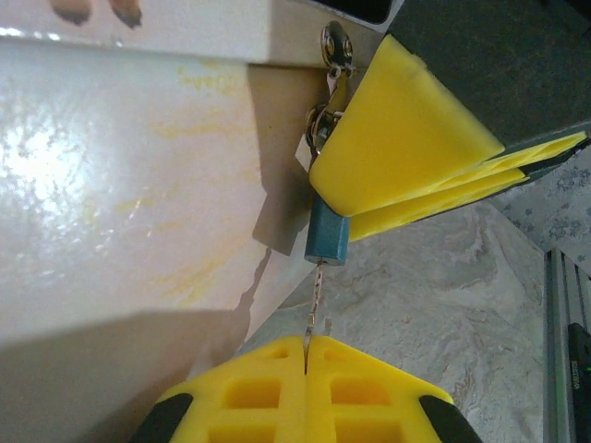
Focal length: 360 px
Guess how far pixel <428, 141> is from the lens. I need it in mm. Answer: It's about 77 mm away.
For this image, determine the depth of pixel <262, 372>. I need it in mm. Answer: 72 mm from the camera.
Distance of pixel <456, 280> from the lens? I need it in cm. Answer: Roughly 39.3 cm.
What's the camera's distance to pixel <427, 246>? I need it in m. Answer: Looks like 0.405 m.
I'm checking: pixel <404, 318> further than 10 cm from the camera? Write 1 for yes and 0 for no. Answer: 1
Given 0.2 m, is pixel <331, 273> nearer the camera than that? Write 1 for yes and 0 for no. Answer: 0
